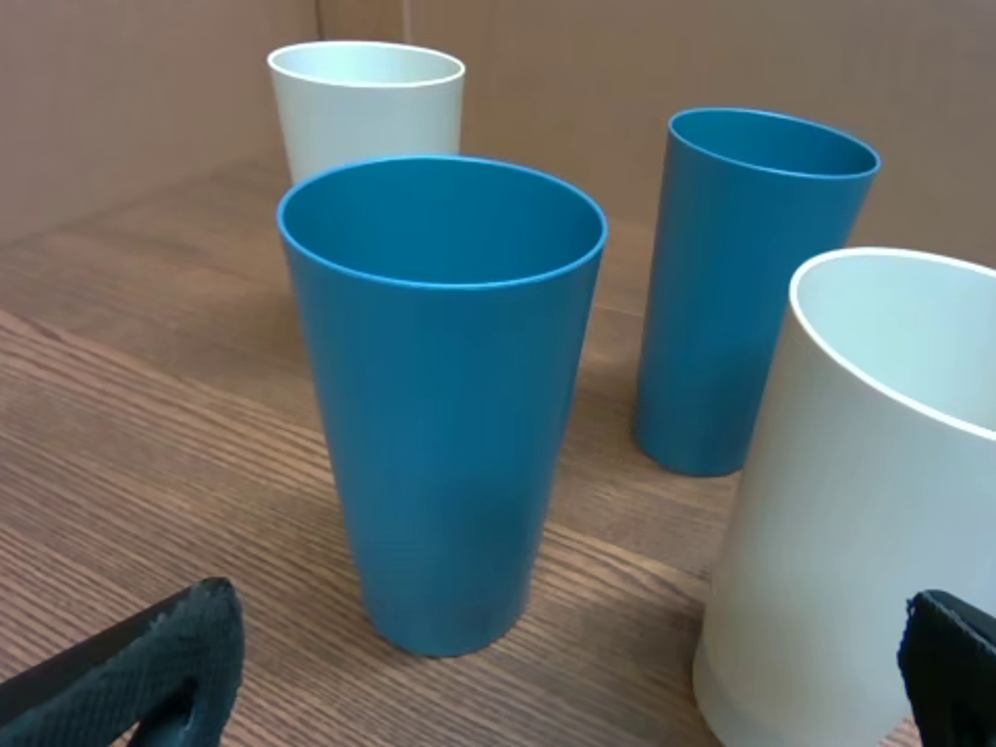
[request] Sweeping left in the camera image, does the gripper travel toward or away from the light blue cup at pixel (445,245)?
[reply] Toward
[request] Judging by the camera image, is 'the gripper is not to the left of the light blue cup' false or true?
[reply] True
